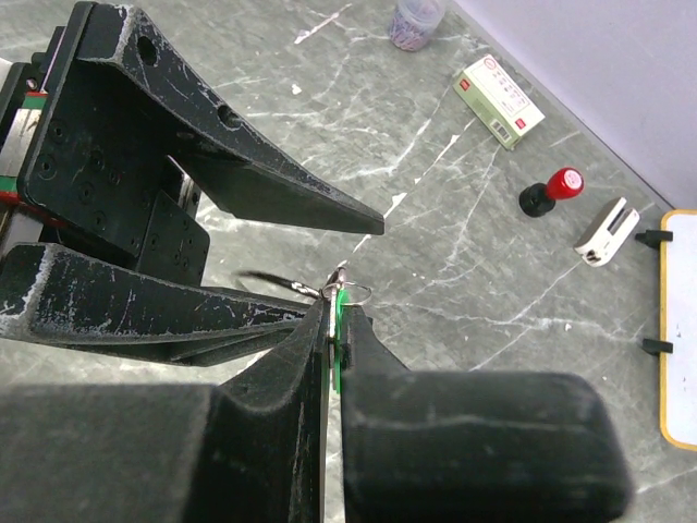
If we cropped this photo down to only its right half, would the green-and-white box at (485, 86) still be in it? yes
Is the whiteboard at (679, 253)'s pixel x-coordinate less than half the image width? no
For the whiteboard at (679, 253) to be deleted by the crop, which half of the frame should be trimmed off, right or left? right
